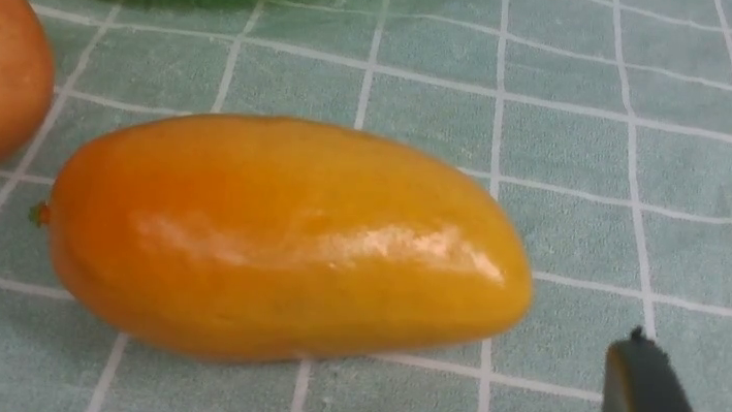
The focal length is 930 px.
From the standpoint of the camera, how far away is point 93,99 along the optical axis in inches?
12.04

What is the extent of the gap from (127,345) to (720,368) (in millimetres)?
163

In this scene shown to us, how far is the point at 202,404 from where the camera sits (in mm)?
234

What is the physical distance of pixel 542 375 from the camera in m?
0.254

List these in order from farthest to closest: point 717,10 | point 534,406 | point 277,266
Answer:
point 717,10 → point 534,406 → point 277,266

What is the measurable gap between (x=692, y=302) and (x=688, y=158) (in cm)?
6.6

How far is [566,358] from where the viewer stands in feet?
0.849

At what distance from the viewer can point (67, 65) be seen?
0.315 m

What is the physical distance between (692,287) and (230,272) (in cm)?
15.1

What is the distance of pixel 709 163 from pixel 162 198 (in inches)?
7.99

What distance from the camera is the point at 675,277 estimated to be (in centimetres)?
28.6

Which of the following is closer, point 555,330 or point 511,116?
point 555,330

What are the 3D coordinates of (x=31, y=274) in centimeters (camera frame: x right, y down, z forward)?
(-9.0, 1.8, 25.4)

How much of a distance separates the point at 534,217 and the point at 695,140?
0.079 meters

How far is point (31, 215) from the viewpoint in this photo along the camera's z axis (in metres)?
0.244

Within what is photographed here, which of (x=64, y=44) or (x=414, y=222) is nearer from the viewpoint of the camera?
(x=414, y=222)

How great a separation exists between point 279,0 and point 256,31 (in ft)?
0.073

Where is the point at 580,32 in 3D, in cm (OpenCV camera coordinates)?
(8.6, -6.9, 37.2)

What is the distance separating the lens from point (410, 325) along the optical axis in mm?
223

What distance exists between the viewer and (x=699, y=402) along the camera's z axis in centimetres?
25.5

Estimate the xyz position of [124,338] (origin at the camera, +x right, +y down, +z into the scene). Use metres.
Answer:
(-0.062, 0.034, 0.244)

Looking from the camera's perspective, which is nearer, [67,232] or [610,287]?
[67,232]

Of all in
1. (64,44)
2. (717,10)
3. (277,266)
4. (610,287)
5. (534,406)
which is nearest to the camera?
(277,266)
